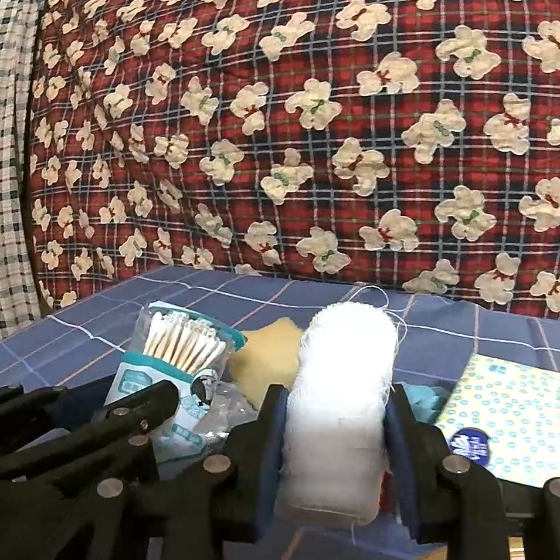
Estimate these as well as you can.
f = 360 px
Give your best guess for how wide the white gauze roll at pixel (333, 444) is. Answer: roughly 30 millimeters
From where this photo was taken, how far away is the white gauze roll at pixel (333, 444)? Answer: roughly 99 millimeters
